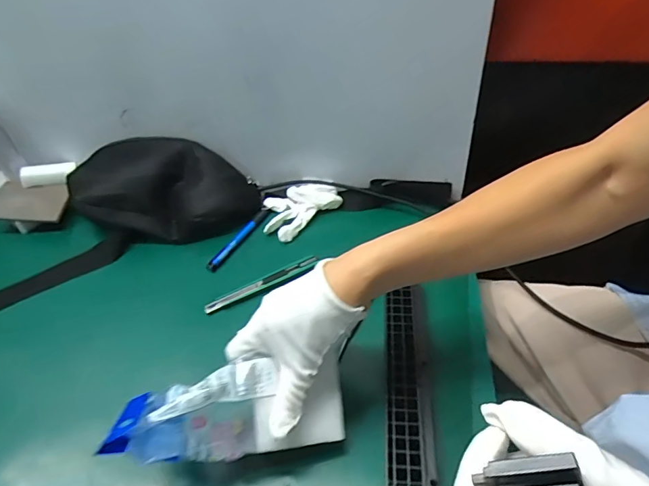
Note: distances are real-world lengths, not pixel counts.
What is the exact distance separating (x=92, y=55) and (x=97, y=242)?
0.235 m

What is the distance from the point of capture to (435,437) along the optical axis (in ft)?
1.172

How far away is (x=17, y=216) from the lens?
0.591m

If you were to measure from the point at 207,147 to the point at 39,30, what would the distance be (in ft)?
0.745

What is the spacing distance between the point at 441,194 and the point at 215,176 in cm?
30.7

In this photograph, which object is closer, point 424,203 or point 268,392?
point 268,392

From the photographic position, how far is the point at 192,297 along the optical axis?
52.0 cm

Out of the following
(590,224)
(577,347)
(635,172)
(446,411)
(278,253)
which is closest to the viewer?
(635,172)

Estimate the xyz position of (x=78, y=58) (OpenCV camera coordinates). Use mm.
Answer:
(-307, -230, 542)

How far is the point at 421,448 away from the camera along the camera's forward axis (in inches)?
13.74

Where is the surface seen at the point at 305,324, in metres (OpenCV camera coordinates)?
(-0.014, 0.060, 0.321)

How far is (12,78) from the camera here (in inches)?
22.51

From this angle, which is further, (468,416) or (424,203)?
(424,203)

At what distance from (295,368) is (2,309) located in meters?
0.387

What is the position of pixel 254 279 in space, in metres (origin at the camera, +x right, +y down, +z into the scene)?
(-0.087, 0.045, 0.540)

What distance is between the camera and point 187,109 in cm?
57.6

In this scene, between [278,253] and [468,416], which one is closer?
[468,416]

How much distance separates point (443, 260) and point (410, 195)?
28.0cm

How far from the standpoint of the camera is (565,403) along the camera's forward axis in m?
0.496

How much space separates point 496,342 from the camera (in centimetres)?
53.2

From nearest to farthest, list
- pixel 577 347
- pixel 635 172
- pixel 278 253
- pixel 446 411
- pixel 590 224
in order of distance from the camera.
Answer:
pixel 635 172 < pixel 590 224 < pixel 446 411 < pixel 577 347 < pixel 278 253

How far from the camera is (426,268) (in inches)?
12.86

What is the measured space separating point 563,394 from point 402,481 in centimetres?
26.9
